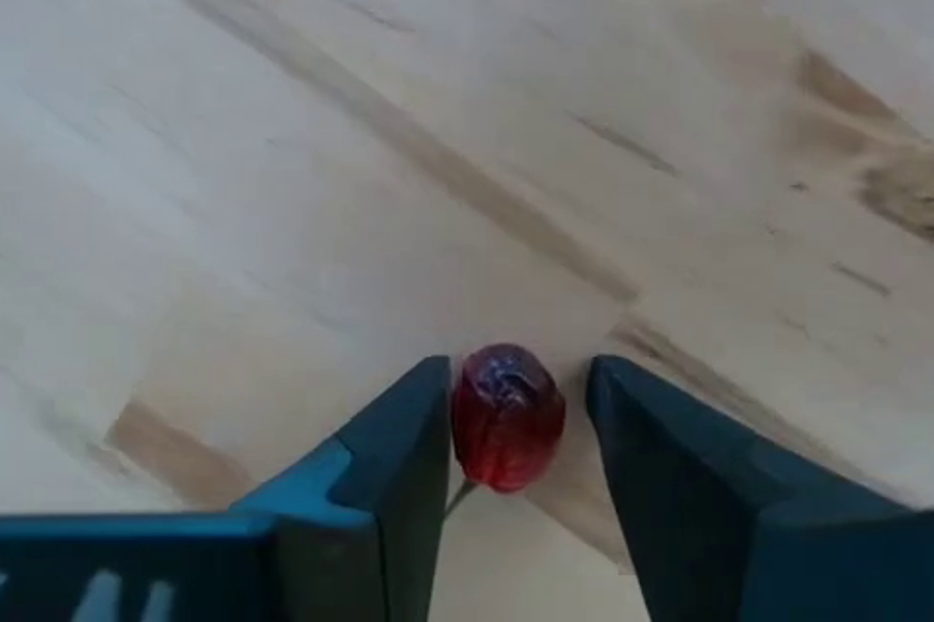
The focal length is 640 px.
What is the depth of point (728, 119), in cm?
9.5
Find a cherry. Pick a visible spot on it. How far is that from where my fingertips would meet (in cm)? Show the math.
Where the fingertips would meet: pixel (533, 383), depth ≈ 10.9 cm
Cherry: pixel (507, 416), depth ≈ 9.3 cm
Ahead = object depth - fingertip depth = 9.3 - 10.9 = -1.6 cm
Right of the fingertips ≈ -0.5 cm
Down from the fingertips ≈ 0.2 cm
Total distance = sqrt(ahead^2 + right^2 + down^2) = sqrt((-1.6)^2 + (-0.5)^2 + 0.2^2) = 1.7 cm
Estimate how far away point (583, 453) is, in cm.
11.1
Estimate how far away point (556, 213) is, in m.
0.101
